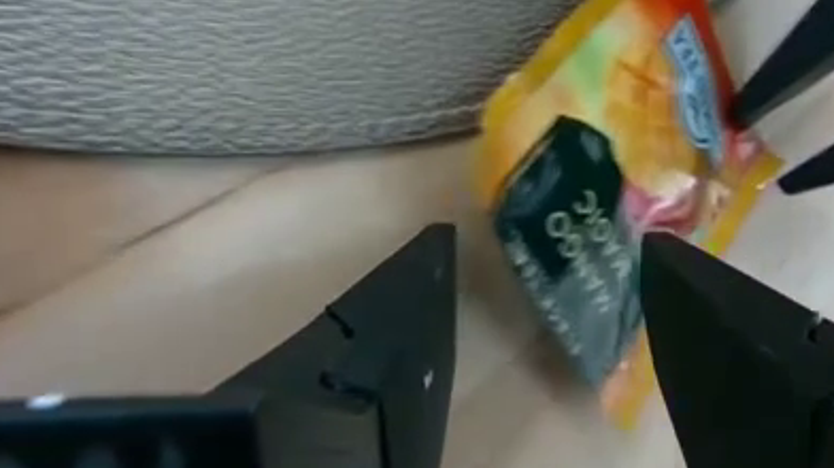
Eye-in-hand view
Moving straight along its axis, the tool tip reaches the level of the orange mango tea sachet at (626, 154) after 22 mm.
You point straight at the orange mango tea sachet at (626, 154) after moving 14 mm to the right and 9 mm up.
